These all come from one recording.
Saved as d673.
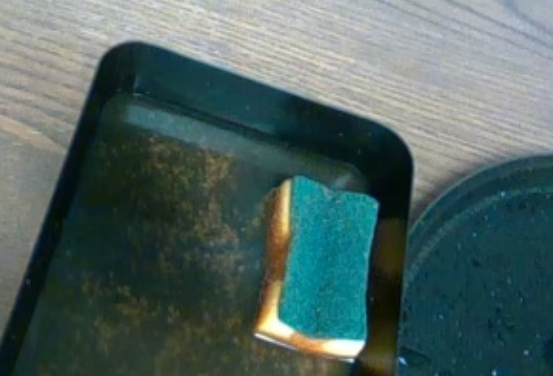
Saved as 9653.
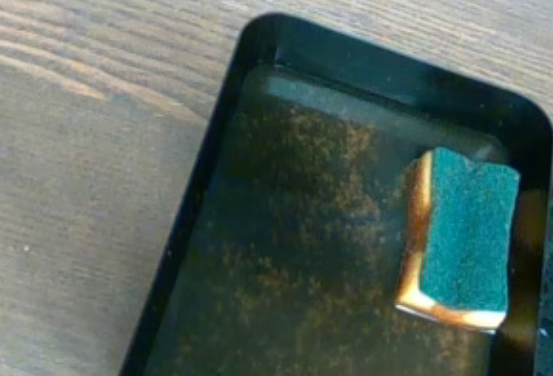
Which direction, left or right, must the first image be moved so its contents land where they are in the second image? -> right
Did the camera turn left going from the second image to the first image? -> no
